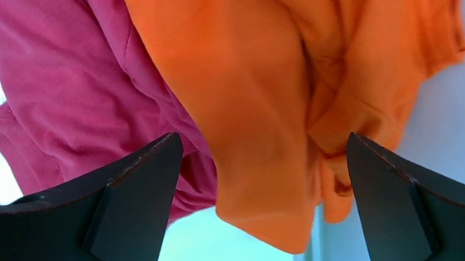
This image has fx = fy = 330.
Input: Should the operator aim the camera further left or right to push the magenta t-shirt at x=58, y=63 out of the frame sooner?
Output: right
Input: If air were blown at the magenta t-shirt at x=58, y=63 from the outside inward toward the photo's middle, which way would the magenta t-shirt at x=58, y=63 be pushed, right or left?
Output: right
